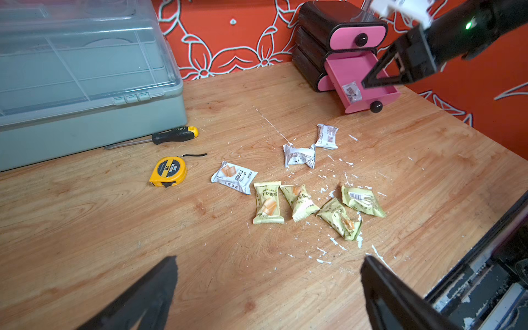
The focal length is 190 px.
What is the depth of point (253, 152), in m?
0.427
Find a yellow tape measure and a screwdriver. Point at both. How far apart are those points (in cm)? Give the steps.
Yellow tape measure: pixel (169, 173), depth ≈ 35.6 cm
Screwdriver: pixel (184, 133), depth ≈ 42.0 cm
Gap across the image ≈ 8.1 cm
Depth gap = 42.0 - 35.6 = 6.4 cm
Total distance = √(gap across the image² + depth gap²) = √(8.1² + 6.4²) = 10.3 cm
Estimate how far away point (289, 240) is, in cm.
31.3
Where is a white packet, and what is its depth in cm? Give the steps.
Pixel: (233, 175)
Edges: (217, 171), (251, 182)
Span in pixels = √((251 - 217)² + (182 - 171)²) = 36 px
Physical span ≈ 7.4 cm
Distance from the camera = focal length · physical span / span in pixels = 190 · 7.4 / 36 = 39.1 cm
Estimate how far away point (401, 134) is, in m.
0.496
